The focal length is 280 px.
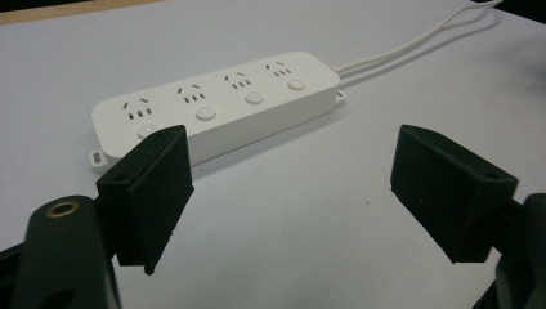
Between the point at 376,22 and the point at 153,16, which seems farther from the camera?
the point at 376,22

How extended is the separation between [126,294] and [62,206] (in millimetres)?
109

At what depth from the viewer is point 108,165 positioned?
0.667ft

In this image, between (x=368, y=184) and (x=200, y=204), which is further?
(x=368, y=184)

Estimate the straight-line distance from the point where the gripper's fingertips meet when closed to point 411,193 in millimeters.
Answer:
48

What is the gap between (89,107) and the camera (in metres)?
0.252

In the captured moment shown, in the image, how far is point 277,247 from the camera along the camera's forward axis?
0.176 meters

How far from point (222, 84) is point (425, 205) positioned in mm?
189

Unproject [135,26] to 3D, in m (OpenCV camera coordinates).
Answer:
(-0.184, -0.172, 0.373)

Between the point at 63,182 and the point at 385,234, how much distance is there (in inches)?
8.94

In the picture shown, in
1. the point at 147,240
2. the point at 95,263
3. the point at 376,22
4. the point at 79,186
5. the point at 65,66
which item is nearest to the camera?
the point at 95,263

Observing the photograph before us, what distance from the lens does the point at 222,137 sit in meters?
0.212

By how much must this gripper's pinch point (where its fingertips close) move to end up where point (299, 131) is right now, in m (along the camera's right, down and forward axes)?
(0.019, -0.016, 0.144)

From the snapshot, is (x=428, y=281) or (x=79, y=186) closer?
(x=428, y=281)

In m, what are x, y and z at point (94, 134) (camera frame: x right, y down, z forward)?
(-0.148, -0.017, 0.230)

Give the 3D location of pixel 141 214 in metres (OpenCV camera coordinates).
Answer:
(-0.034, 0.015, 0.072)

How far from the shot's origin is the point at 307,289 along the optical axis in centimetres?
16.1

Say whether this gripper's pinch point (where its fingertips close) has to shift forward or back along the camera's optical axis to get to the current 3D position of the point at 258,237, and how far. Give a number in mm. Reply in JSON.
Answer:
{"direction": "forward", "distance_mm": 73}

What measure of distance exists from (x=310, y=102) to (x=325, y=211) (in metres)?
0.098

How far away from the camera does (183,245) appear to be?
0.173 m

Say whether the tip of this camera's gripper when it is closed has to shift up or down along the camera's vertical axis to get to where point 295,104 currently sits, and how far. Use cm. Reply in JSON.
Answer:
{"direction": "up", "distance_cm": 3.7}

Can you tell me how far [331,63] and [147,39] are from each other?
0.759 ft

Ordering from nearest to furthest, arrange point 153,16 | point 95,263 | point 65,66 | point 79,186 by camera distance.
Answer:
point 95,263 < point 79,186 < point 65,66 < point 153,16

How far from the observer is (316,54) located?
354 mm

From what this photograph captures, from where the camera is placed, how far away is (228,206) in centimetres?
19.5

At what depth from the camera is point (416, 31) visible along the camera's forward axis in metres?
0.429

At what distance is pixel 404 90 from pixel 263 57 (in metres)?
0.168
